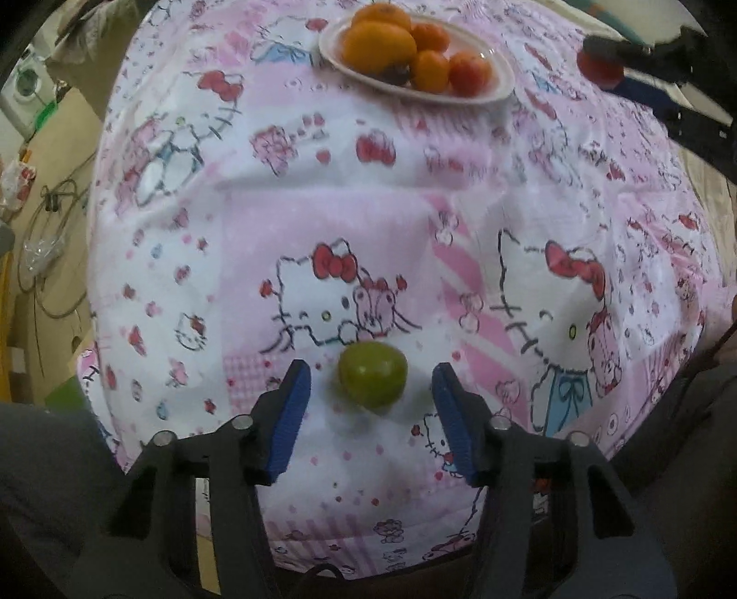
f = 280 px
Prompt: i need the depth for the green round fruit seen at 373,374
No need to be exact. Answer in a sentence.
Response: The depth is 4 in.

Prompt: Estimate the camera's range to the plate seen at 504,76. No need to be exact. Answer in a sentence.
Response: It's about 8 in away.

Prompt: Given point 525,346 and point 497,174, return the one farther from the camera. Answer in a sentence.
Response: The farther one is point 497,174.

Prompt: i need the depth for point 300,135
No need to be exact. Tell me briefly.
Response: Approximately 6 in.

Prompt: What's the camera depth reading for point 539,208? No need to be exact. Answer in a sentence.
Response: It's about 7 in away.

